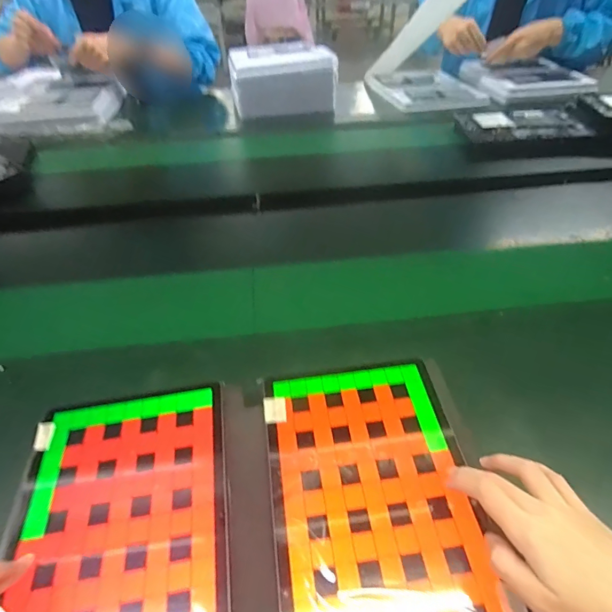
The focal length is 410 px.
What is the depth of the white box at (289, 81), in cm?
108.7
